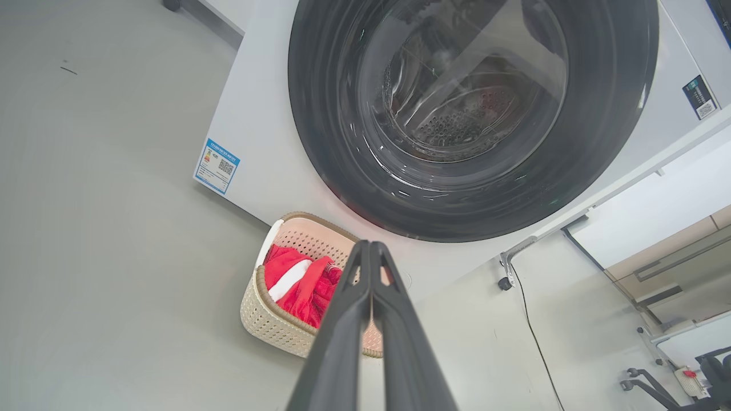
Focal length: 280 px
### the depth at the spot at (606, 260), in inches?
123.5 in.

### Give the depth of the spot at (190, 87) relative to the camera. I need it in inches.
Somewhere near 29.4 in.

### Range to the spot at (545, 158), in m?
Depth: 0.399 m.

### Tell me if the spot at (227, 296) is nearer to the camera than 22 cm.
No

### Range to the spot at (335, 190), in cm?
46.5 cm, roughly.

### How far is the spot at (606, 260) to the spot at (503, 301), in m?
roughly 2.982 m

